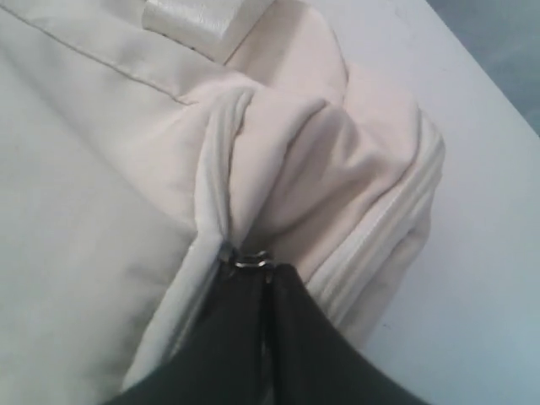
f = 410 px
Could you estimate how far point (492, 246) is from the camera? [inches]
Its depth is about 14.5 inches.
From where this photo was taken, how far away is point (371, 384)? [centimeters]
Approximately 6.5 centimeters.
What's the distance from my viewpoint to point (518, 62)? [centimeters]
That's 43.1 centimeters.
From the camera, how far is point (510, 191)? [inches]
Roughly 15.2 inches from the viewpoint.
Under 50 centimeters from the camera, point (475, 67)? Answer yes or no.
yes
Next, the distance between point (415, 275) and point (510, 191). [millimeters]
About 131 millimeters, straight-line.
